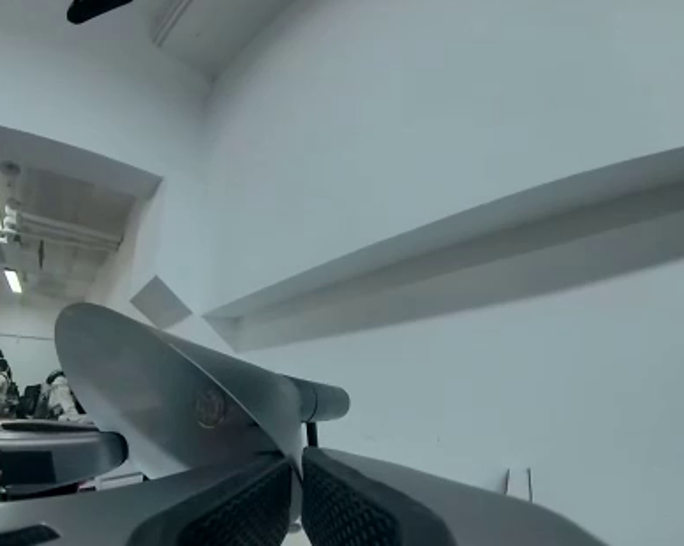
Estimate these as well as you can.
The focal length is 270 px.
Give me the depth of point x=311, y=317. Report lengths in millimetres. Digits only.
820
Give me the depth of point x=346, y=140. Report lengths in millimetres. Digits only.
687
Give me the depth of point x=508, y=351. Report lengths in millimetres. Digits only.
509
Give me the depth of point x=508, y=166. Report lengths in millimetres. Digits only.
446
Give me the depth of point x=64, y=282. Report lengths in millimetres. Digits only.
3610
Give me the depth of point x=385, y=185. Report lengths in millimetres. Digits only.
586
